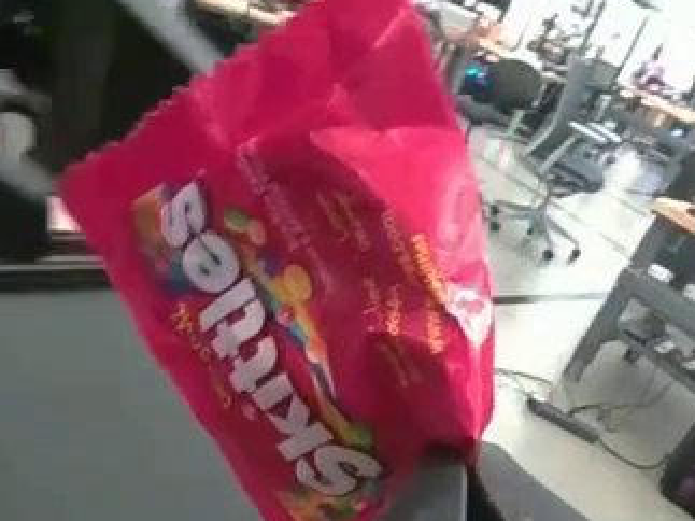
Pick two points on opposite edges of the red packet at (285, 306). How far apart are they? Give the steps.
Actual span ~ 6.4 cm
Edge pixels: (175, 381), (474, 180)
Span in the image = sqrt((474 - 175)**2 + (381 - 180)**2) = 360 px
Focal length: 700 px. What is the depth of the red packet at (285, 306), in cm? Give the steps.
Depth = focal length * actual span / span in the image = 700 * 6.4 / 360 = 12.4 cm
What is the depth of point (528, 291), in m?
3.705
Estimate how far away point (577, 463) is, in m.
2.442
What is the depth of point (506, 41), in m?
4.433
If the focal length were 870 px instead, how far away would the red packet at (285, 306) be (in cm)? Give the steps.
Depth = focal length * actual span / span in the image = 870 * 6.4 / 360 = 15.5 cm
